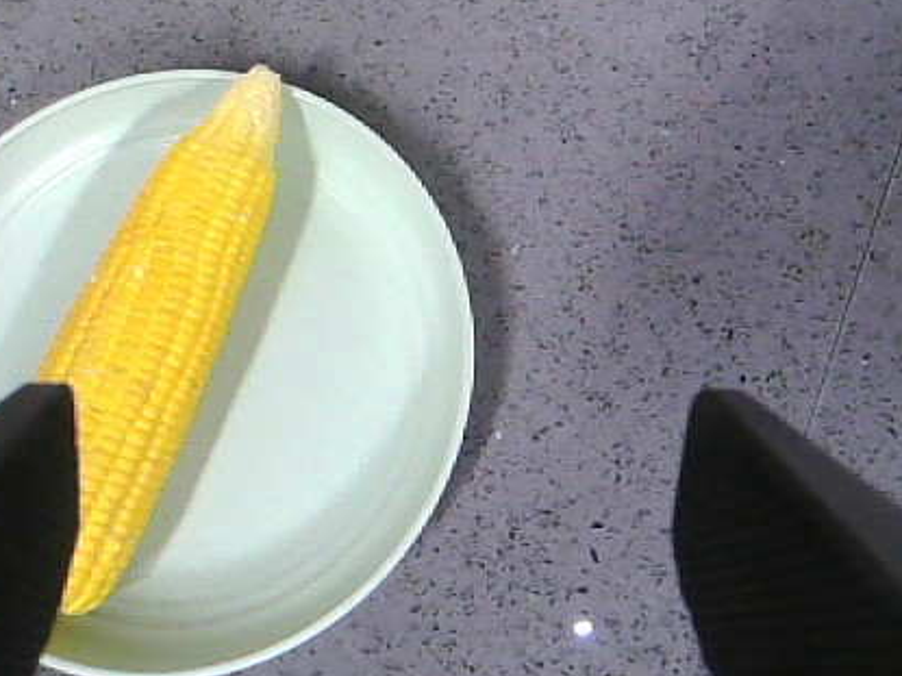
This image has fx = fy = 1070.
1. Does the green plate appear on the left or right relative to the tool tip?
left
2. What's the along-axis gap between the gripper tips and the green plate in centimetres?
19.3 centimetres
